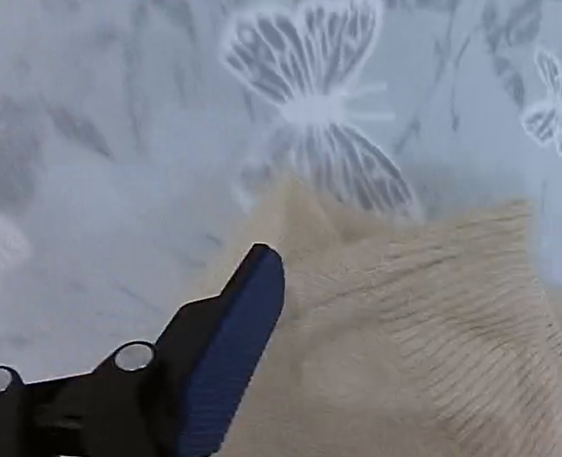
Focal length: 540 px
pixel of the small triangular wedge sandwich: no small triangular wedge sandwich in view
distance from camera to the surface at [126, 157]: 19.3 centimetres
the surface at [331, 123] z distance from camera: 21.6 centimetres
